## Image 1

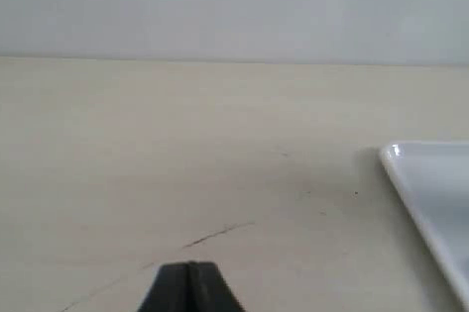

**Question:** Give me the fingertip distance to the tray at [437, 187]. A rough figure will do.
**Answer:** Around 16 inches, I'd say.

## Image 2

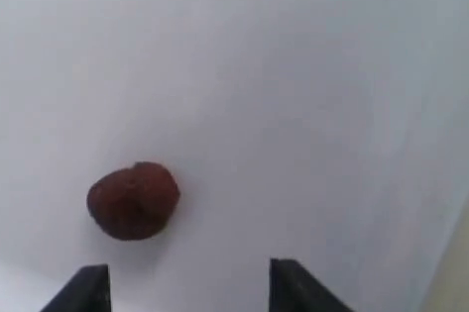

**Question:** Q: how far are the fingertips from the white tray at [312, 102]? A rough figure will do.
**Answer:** Around 3 inches to the white tray at [312, 102].

